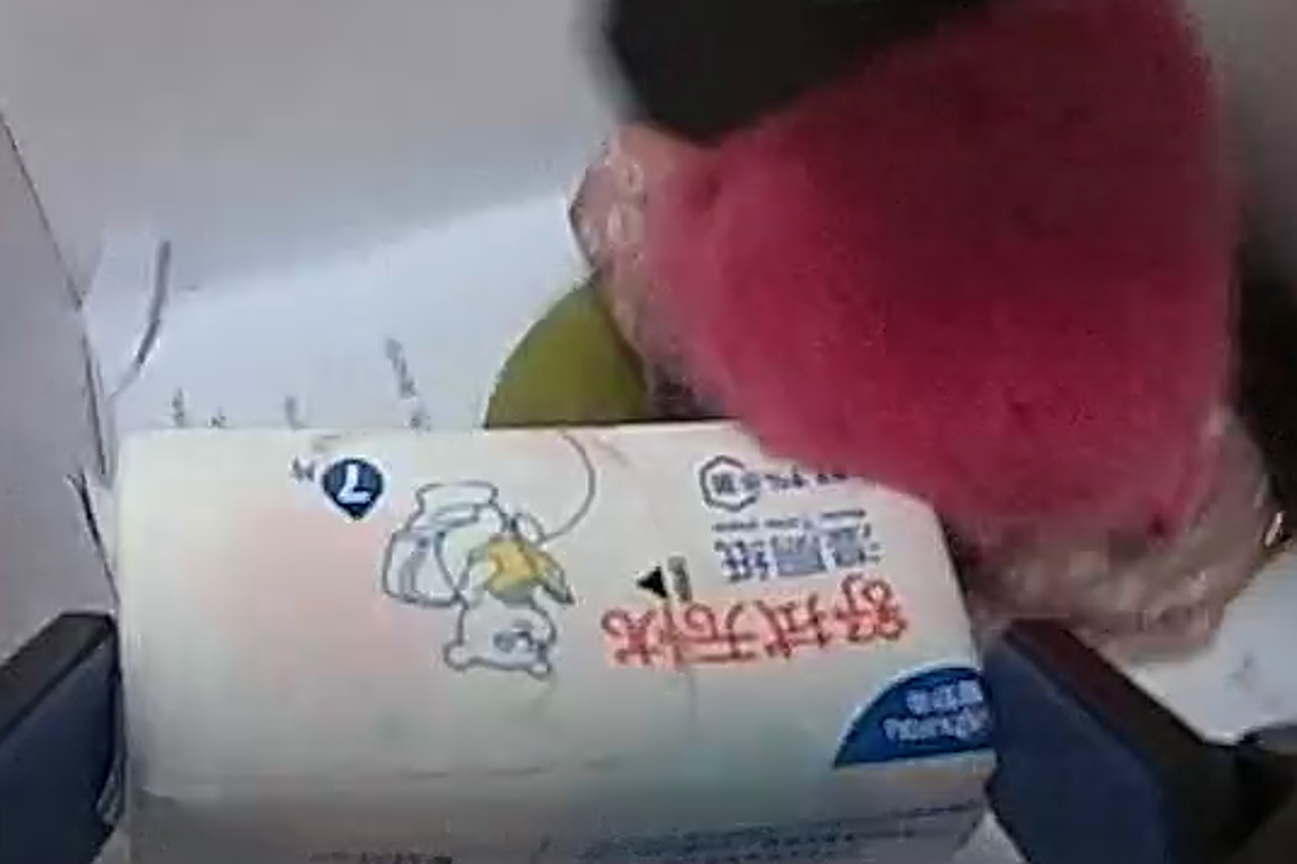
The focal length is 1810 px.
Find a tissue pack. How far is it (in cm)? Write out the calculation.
Pixel: (552, 647)
Endpoints: (121, 658), (970, 632)
Span in pixels = √((970 − 121)² + (658 − 632)²) = 849 px
Real span ≈ 7.6 cm
Depth = focal length × real span ÷ span in pixels = 1810 × 7.6 ÷ 849 = 16.2 cm
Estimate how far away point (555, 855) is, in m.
0.15
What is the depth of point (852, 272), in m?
0.15
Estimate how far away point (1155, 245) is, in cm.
15.4
